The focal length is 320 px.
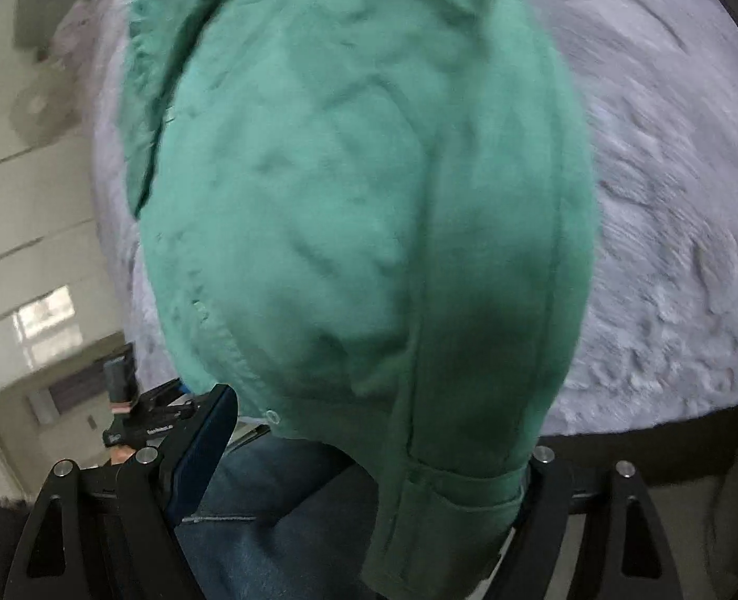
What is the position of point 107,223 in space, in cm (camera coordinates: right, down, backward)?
(-71.1, -21.4, -65.9)

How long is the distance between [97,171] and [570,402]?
3.475 ft

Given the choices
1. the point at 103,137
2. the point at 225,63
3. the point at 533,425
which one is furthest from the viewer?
the point at 103,137

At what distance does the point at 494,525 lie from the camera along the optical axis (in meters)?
0.065

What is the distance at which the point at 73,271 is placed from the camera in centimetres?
137.0

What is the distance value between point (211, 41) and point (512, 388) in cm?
28.9

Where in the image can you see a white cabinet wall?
[9, 240]

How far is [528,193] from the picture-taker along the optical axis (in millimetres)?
72

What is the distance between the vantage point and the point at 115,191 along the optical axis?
49.6 centimetres

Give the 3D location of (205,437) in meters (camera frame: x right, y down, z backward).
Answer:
(-0.048, 0.041, -0.081)

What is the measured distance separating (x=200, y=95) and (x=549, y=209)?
0.260 meters

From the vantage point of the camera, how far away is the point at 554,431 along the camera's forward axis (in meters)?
0.128

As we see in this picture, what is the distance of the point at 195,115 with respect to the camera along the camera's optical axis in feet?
0.676

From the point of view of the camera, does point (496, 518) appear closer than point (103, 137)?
Yes

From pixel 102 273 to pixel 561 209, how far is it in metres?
2.233

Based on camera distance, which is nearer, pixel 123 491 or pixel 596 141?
pixel 123 491

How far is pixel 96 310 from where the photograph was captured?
4.778 feet

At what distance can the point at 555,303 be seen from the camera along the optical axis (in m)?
0.074
